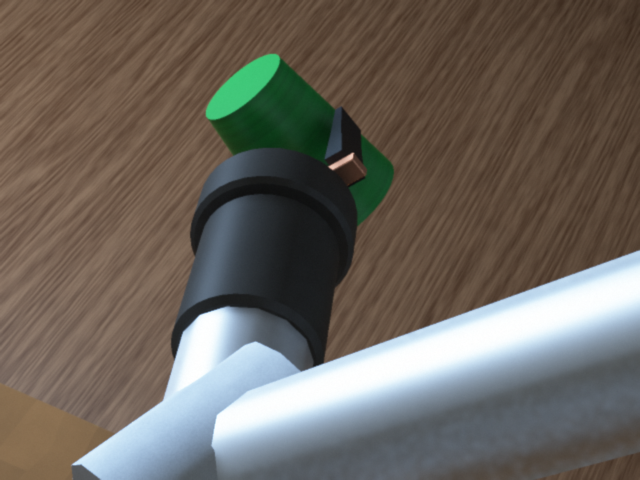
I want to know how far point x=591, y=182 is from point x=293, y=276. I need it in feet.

~7 feet

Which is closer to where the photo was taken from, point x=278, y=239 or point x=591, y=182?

Point x=278, y=239

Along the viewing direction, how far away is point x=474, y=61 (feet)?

~9 feet

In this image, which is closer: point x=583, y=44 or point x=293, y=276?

Point x=293, y=276

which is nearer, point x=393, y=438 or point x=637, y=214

Point x=393, y=438

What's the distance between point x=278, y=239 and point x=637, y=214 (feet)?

~6 feet

